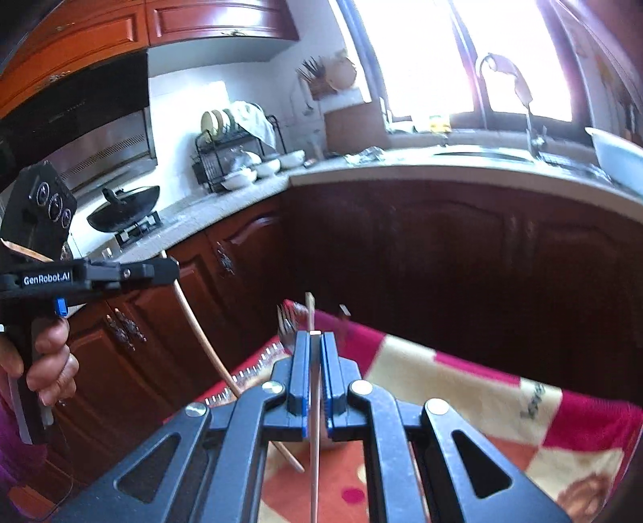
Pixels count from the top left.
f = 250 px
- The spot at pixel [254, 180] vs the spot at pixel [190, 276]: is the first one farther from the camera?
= Yep.
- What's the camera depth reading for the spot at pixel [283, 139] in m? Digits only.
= 1.278
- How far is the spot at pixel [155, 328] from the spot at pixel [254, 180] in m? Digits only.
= 0.734
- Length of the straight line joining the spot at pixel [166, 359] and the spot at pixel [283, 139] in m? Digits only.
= 1.266
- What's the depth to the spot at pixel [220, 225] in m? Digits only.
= 0.782
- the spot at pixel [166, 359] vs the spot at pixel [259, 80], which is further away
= spot at pixel [259, 80]
